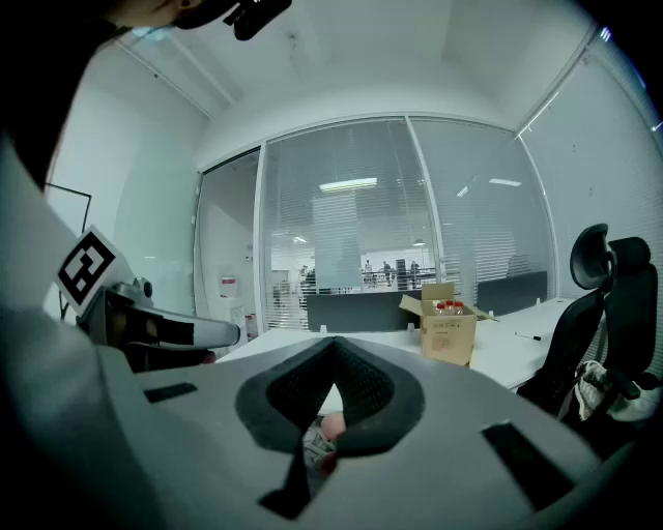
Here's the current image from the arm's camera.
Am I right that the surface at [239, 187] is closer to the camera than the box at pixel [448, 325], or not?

No

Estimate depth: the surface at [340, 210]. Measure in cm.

104.3

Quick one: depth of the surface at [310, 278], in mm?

1064

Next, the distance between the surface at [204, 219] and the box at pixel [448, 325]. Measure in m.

2.614

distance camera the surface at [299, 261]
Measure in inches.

42.7

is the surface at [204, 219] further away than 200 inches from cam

No

